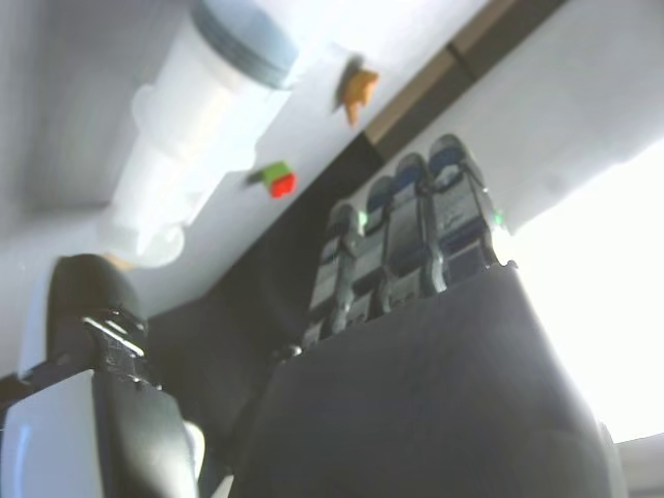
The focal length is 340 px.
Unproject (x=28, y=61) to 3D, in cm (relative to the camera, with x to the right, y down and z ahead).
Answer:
(-16.9, -10.3, 17.0)

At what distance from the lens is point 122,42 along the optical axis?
0.192 m

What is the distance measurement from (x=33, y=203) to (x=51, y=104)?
0.330 feet

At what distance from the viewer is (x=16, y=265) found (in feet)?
0.997

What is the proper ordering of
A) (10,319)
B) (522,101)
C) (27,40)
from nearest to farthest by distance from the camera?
(27,40) < (10,319) < (522,101)

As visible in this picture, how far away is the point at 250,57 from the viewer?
6.94 inches

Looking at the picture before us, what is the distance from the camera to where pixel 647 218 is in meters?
0.505

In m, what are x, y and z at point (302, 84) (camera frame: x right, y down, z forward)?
(-0.047, -0.166, 0.321)

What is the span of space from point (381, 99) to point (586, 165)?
1.075 feet

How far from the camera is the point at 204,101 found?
19.0 cm

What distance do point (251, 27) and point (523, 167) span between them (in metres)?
0.497

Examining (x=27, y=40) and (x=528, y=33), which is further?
(x=528, y=33)

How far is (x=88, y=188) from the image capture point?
0.281 meters

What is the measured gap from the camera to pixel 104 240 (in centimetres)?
29.7

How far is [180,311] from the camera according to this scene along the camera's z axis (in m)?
0.778

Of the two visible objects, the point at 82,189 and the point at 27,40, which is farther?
the point at 82,189

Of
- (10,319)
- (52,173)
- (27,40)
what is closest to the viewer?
(27,40)

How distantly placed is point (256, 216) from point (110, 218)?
28.5 centimetres

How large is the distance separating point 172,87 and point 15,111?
0.092 metres

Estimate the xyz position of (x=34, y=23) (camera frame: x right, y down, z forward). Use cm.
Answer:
(-15.4, -11.4, 15.7)

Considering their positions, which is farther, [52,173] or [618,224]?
[618,224]

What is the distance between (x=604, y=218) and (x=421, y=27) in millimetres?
409

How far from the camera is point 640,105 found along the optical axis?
44.8 centimetres
